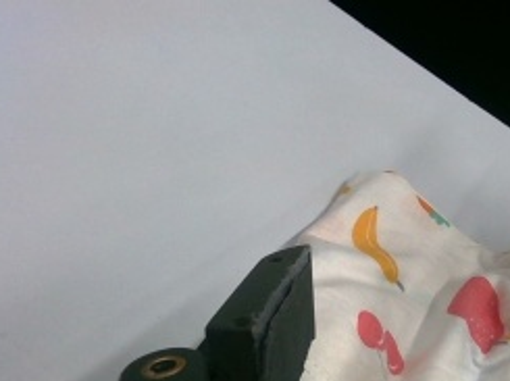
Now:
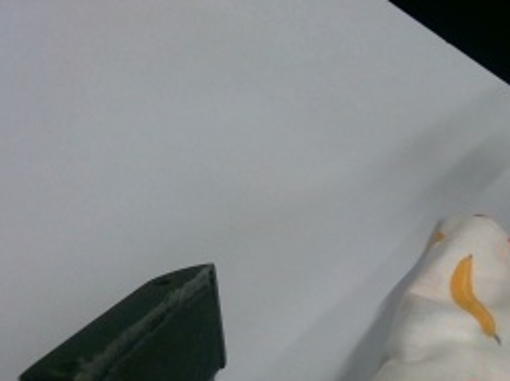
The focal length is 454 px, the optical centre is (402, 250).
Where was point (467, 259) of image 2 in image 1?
[372, 210]
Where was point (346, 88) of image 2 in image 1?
[256, 48]
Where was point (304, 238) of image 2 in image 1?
[197, 181]
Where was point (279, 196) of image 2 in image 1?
[171, 139]
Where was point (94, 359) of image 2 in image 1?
on the gripper
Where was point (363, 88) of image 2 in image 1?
[275, 51]
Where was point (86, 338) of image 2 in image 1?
on the gripper
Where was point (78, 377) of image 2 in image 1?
on the gripper
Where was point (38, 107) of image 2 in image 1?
out of view
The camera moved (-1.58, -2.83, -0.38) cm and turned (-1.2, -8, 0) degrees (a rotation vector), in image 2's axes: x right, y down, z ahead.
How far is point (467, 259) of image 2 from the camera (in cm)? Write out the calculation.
Match in image 1: (372, 210)
Lens distortion: small
With the camera's turn undone = (372, 210) rotated by (1.2, 8, 0) degrees = (436, 200)
Shift in y = 200 - 259 = -59 px
Pixels from centre = 200 - 250 = -50 px
Depth = (focal length · move down - pixels from centre · move ahead) / shift = (454 · (-2.83) - (-50) · (-0.38)) / (-59) = (-1284.82 - 19) / (-59) = -1303.82 / (-59) = 22.1 cm
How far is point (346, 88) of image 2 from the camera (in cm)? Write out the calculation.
Match in image 1: (256, 48)
Lens distortion: small
With the camera's turn undone = (256, 48) rotated by (1.2, 8, 0) degrees = (322, 44)
Shift in y = 44 - 88 = -44 px
Pixels from centre = 44 - 250 = -206 px
Depth = (focal length · move down - pixels from centre · move ahead) / shift = (454 · (-2.83) - (-206) · (-0.38)) / (-44) = (-1284.82 - 78.28) / (-44) = -1363.1 / (-44) = 31.0 cm
